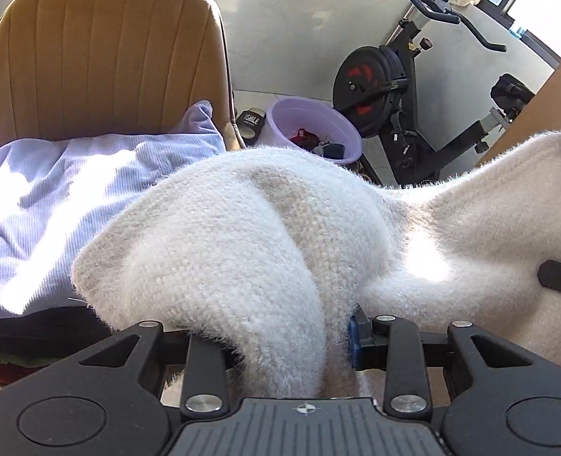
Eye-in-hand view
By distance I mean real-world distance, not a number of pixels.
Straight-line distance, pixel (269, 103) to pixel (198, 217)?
~1.792m

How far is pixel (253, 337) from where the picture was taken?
~0.091m

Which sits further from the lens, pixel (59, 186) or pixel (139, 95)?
pixel (139, 95)

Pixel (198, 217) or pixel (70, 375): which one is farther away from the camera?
pixel (198, 217)

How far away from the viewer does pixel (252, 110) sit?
~1.628m

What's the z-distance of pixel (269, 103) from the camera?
~1.784m

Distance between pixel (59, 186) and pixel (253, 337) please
~0.431m

